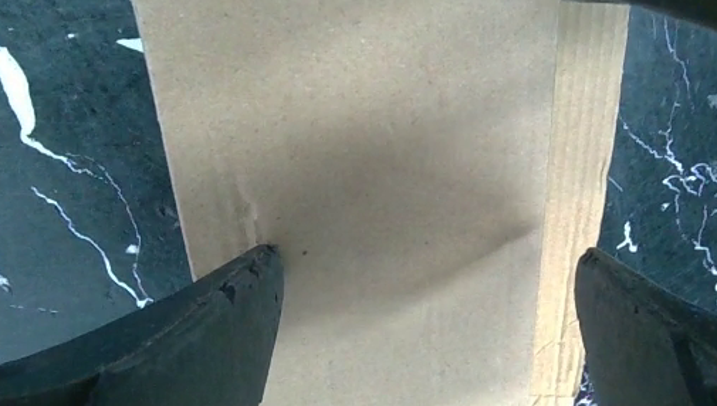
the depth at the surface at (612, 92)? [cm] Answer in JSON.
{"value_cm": 18.0}
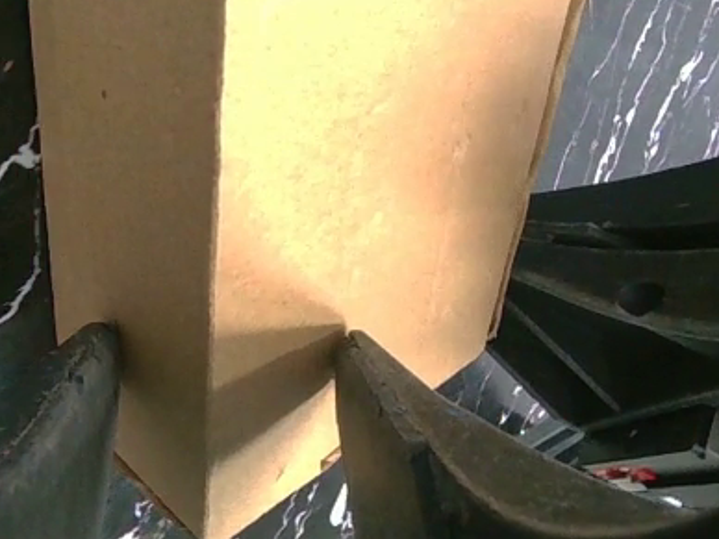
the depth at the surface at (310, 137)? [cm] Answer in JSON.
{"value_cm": 11.4}
